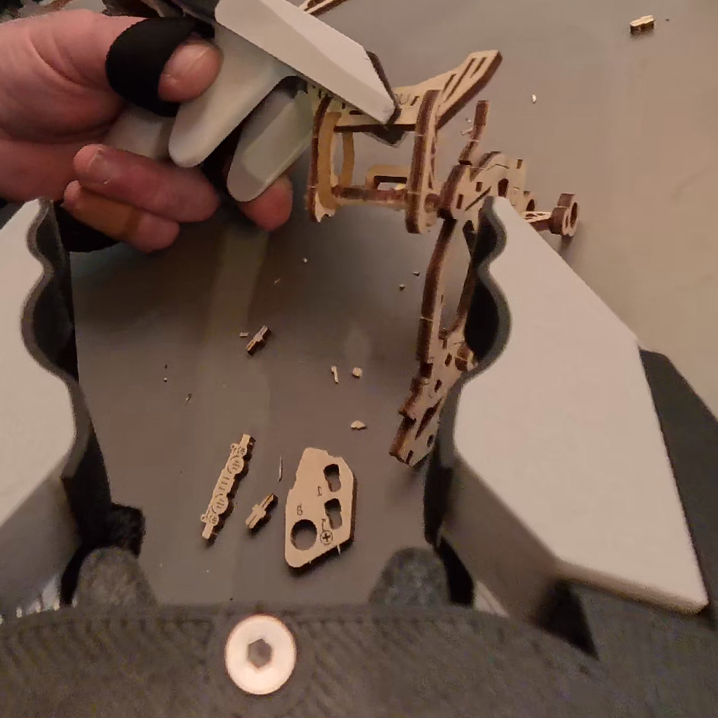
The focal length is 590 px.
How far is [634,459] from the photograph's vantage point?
80 mm

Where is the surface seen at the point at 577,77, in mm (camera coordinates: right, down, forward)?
(82, -109, 224)

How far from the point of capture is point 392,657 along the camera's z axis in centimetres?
5.6

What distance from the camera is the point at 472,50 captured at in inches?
9.92

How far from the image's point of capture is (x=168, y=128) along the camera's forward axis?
0.204m

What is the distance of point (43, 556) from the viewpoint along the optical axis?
0.223ft

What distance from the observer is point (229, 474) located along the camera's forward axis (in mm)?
191

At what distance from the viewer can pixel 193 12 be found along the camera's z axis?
0.162 m

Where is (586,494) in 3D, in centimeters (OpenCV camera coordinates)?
(2.5, 1.4, 7.6)

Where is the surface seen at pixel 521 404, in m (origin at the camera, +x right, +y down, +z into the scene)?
(0.020, 0.005, 0.085)

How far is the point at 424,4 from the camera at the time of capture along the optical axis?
28.2 centimetres

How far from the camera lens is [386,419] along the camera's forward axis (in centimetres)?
18.7
